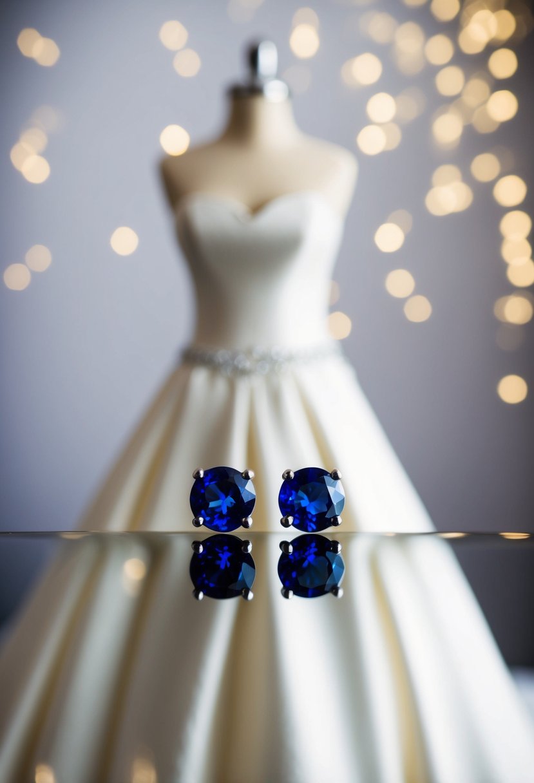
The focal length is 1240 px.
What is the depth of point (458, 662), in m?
1.72
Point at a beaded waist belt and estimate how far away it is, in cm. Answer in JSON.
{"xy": [257, 358], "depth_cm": 231.8}
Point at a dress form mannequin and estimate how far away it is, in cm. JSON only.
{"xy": [261, 149], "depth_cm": 237.6}
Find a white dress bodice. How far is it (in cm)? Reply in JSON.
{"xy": [260, 267], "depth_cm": 233.1}
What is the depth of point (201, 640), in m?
1.72
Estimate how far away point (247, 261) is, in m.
2.33
